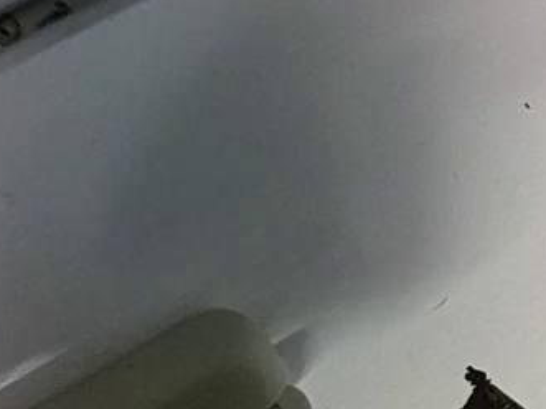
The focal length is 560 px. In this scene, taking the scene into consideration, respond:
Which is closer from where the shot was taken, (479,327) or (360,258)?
(360,258)

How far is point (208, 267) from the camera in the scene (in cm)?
13.4

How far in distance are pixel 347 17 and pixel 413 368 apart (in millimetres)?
104

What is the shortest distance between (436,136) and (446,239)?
0.099 ft

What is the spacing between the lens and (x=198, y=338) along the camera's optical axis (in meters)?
0.117

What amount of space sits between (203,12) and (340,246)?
68 mm

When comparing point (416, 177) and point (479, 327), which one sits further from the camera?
point (479, 327)

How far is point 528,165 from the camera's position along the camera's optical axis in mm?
160

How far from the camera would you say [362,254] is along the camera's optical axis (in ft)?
0.484

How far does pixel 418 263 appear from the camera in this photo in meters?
0.154

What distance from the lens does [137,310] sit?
131mm

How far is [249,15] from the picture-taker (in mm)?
123

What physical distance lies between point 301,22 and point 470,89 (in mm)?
53

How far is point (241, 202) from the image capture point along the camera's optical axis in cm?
13.3

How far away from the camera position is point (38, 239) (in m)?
0.120

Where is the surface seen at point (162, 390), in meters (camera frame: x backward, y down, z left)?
(-0.111, 0.039, 0.022)

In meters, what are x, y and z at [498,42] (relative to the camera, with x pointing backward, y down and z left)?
(-0.147, -0.044, -0.065)

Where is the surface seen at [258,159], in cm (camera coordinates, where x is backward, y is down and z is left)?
(-13.2, -1.1, 0.3)

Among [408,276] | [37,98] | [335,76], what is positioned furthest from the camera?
[408,276]

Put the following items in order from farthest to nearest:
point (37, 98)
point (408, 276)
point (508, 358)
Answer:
1. point (508, 358)
2. point (408, 276)
3. point (37, 98)

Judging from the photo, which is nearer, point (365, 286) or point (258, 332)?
point (258, 332)

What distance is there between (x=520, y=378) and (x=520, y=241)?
0.176ft

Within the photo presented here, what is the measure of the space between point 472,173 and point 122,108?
9.7 centimetres
